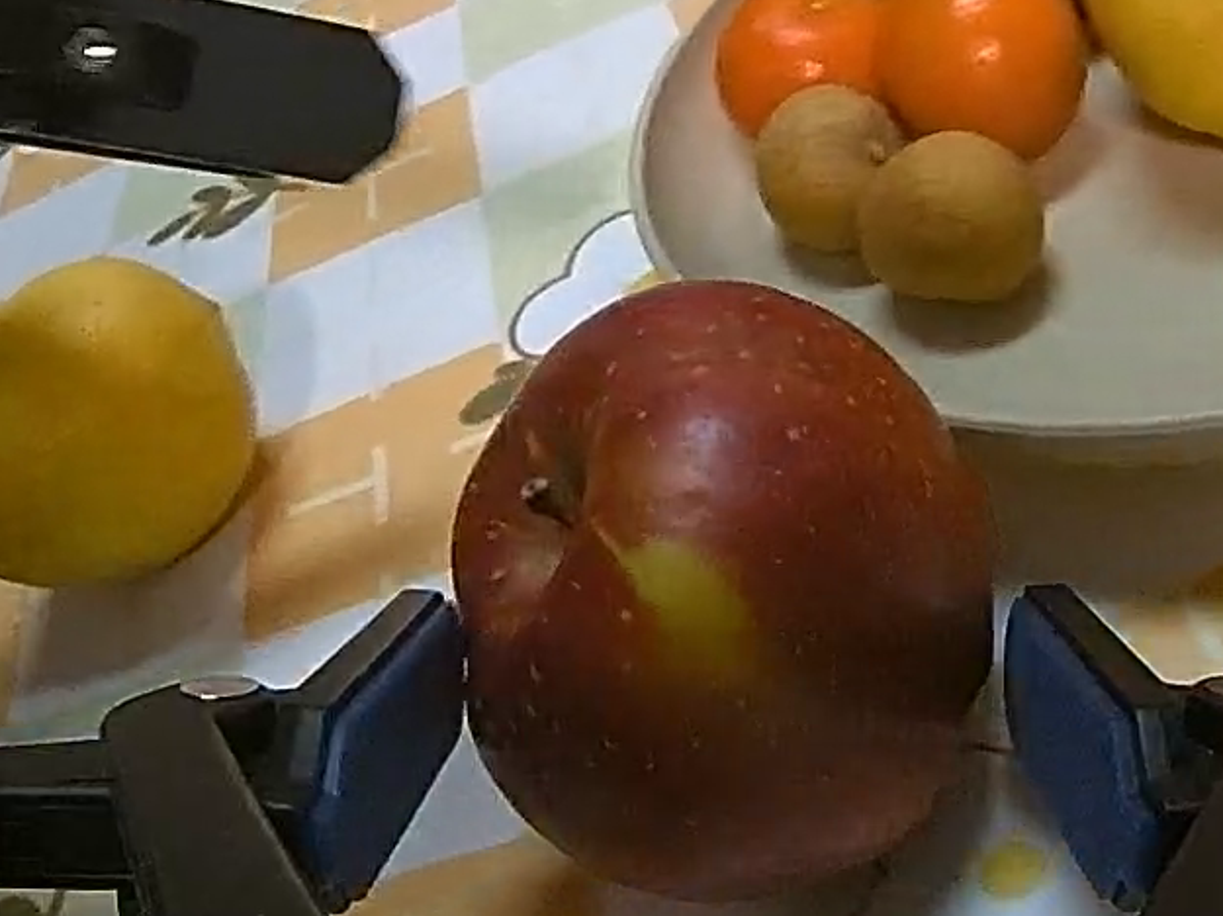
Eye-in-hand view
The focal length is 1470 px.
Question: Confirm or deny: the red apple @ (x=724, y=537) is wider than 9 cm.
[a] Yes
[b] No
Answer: [b] No

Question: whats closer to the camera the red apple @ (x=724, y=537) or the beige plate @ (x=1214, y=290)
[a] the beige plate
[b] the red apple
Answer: [b] the red apple

